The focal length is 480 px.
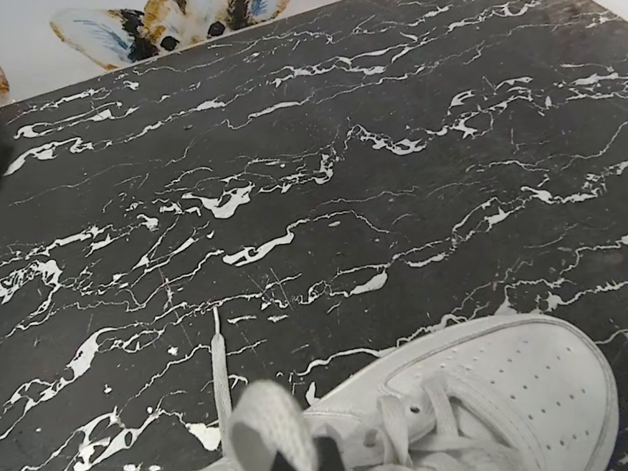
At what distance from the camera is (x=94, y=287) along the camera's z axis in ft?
1.144

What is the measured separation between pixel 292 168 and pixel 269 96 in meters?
0.099

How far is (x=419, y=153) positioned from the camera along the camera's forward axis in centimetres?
38.6

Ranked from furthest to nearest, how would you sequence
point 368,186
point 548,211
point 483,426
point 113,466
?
point 368,186 → point 548,211 → point 113,466 → point 483,426

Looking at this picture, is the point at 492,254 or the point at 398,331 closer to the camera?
the point at 398,331

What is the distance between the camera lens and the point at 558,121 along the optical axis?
387 mm

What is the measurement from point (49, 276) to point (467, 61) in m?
0.398

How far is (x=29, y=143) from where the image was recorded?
459mm

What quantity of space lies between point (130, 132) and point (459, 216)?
1.001 ft

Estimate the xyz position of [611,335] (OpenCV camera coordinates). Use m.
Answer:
(0.171, 0.052, 0.284)

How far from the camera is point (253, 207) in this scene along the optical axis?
37.4 centimetres

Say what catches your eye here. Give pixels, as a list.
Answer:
- lace [267,415]

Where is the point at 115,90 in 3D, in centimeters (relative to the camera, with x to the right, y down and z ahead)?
(-20.8, -14.3, 49.1)

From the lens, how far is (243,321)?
317 millimetres

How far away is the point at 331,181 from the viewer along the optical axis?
1.246 ft

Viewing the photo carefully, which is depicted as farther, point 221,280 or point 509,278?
point 221,280

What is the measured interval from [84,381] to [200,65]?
32.1cm

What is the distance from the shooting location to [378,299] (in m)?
0.315
